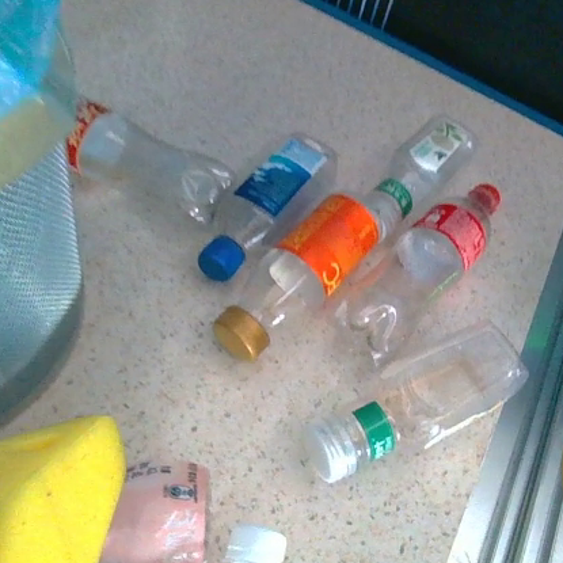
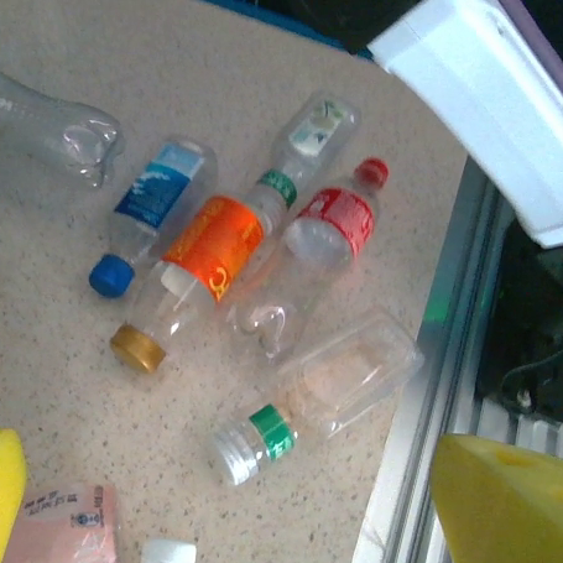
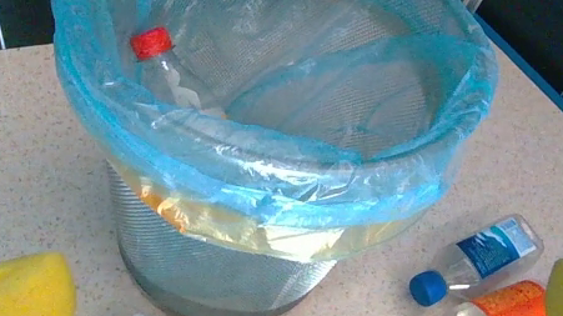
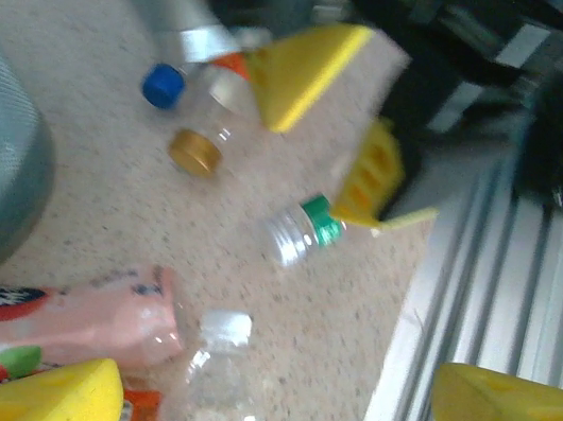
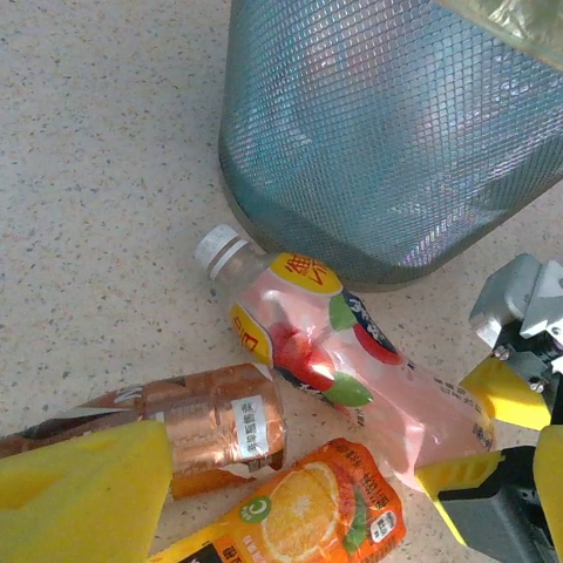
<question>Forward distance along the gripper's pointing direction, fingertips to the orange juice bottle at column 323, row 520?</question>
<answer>67 mm</answer>
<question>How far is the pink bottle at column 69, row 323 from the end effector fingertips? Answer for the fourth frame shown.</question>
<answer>187 mm</answer>
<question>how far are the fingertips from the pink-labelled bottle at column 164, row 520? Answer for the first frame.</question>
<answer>218 mm</answer>
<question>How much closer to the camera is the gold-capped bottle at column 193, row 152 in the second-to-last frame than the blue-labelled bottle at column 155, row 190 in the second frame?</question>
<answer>92 mm</answer>
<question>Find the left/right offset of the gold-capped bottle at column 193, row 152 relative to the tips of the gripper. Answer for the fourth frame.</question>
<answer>Left: 61 mm</answer>
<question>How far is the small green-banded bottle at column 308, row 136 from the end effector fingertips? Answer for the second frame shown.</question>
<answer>392 mm</answer>
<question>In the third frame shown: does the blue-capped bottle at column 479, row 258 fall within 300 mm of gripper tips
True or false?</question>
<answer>False</answer>
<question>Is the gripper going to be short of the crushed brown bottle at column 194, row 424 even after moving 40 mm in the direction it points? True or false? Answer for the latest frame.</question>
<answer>True</answer>
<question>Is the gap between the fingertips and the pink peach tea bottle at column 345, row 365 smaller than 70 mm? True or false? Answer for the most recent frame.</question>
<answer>False</answer>
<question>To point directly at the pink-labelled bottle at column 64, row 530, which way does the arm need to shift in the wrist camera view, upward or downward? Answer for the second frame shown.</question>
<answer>Down</answer>
